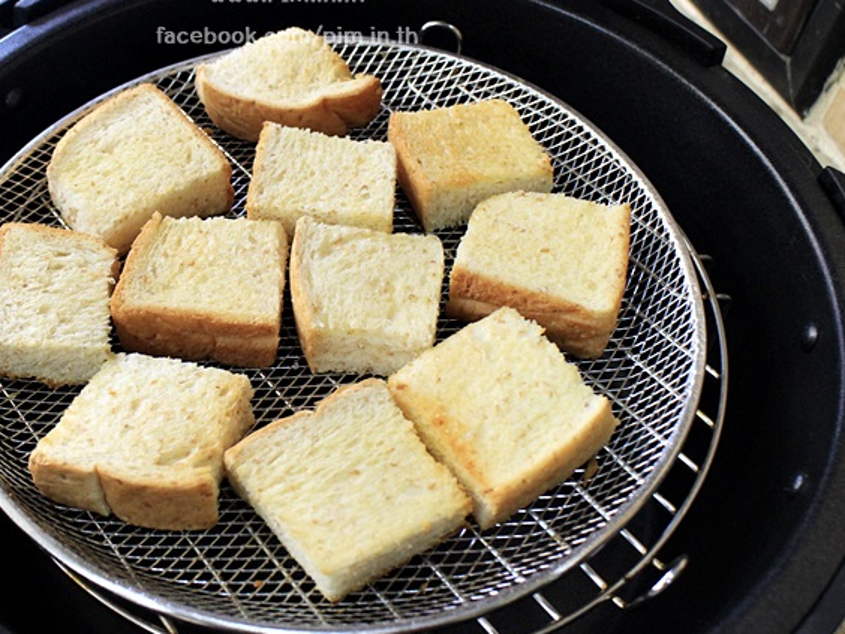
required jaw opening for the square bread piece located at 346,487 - 6.3 cm.
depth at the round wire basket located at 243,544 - 40.5 cm.
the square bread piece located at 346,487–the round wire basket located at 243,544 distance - 4.2 cm.
